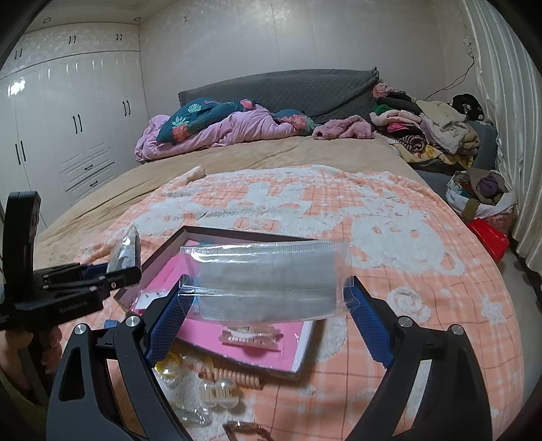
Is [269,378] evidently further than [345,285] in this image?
Yes

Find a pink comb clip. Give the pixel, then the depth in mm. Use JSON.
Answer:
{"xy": [251, 338], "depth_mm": 208}

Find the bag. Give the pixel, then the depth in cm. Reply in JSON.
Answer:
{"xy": [127, 253], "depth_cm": 18.9}

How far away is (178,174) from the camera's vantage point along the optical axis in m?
0.971

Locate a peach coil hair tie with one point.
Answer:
(237, 377)

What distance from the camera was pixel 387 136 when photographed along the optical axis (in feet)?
4.391

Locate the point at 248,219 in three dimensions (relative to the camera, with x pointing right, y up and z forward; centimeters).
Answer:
(-4.9, 0.9, 49.8)

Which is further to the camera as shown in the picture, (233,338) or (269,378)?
(233,338)

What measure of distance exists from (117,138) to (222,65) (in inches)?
61.70

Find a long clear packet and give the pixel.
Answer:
[268, 282]

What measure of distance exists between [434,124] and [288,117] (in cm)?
114.8

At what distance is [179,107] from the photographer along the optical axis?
2.215 meters

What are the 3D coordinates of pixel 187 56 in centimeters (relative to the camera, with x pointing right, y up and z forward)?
(-101.3, 206.7, 180.8)

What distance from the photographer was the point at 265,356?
0.216m

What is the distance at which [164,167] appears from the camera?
3.882 feet

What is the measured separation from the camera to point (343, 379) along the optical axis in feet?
0.570

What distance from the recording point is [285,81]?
1.686m

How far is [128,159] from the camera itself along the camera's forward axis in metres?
2.177

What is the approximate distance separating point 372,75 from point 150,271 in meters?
2.202

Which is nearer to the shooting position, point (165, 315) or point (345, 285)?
point (165, 315)

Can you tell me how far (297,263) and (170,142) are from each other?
1.667m
